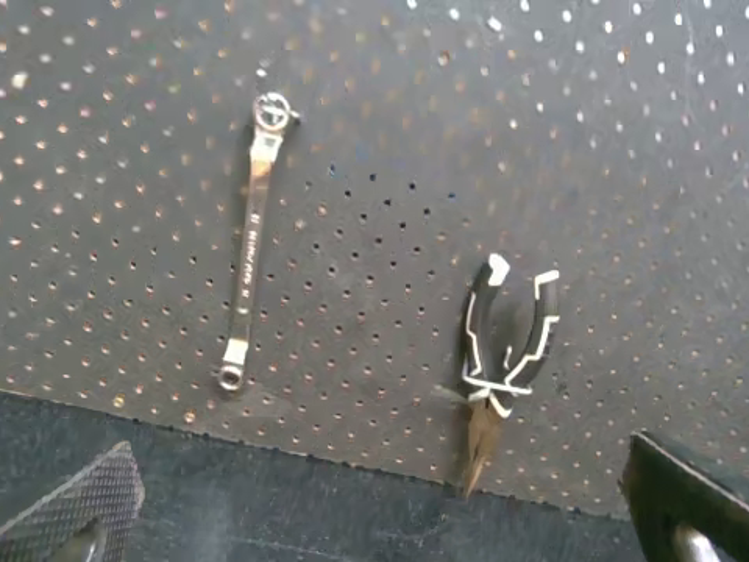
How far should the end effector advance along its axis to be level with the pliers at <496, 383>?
approx. 19.8 centimeters
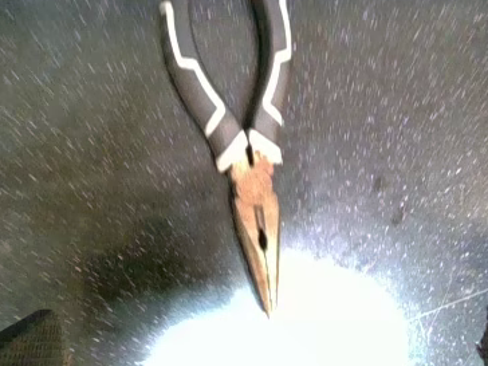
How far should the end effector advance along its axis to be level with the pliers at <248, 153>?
approx. 11.0 centimeters
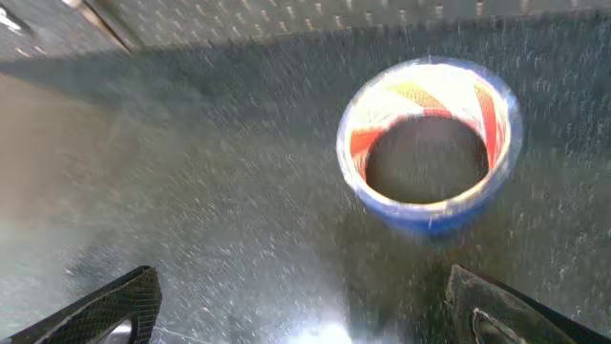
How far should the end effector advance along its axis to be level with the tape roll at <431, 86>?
approx. 11.3 centimeters
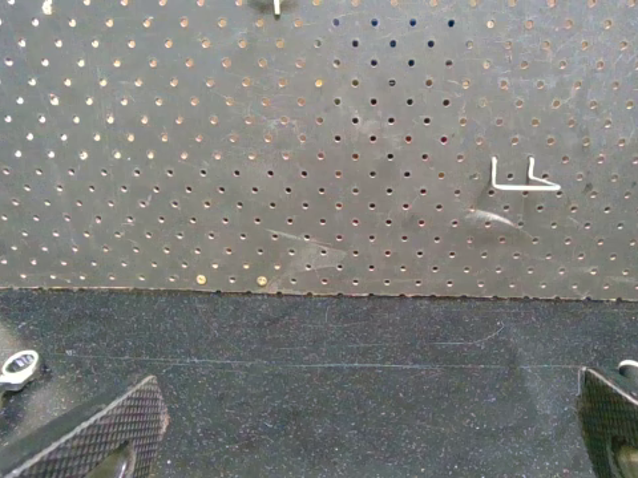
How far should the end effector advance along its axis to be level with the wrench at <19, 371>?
approx. 13.6 centimeters
